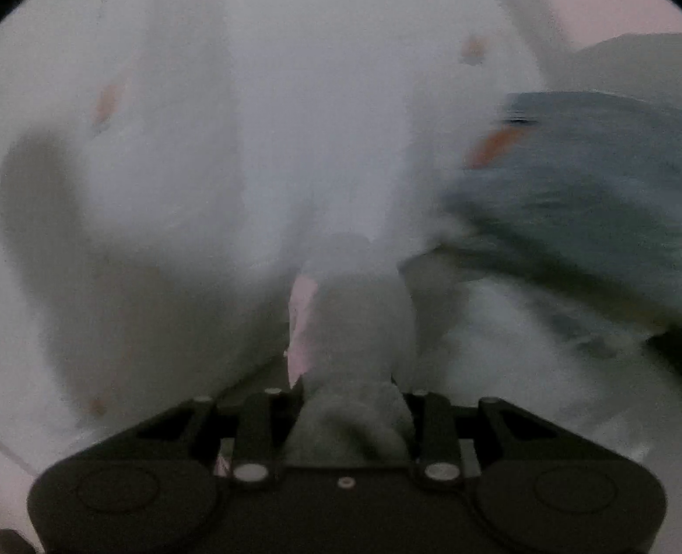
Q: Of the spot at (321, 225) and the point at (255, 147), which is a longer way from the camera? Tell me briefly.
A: Looks like the spot at (321, 225).
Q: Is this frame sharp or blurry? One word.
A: Blurry
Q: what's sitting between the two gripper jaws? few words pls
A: A soft-looking greyish item
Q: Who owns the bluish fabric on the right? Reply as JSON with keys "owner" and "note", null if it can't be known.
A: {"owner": null, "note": "can't tell who owns it from the photo"}
